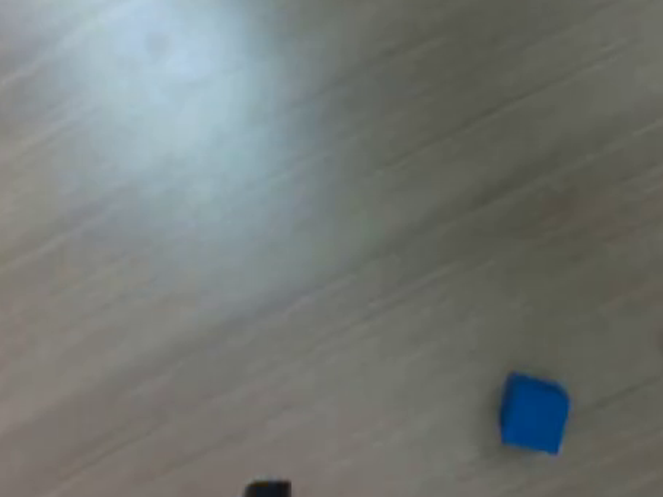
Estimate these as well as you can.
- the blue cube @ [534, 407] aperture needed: 0.03 m
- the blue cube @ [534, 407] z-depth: 0.40 m
